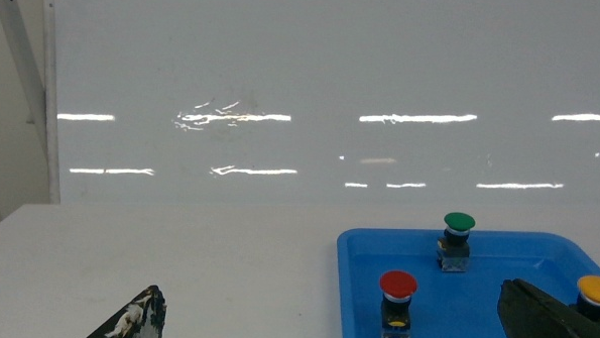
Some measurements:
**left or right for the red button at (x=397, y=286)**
right

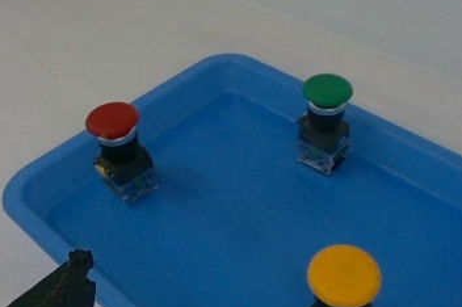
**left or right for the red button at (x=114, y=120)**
left

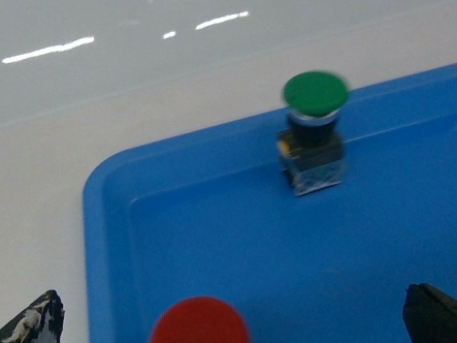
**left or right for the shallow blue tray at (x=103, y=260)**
left

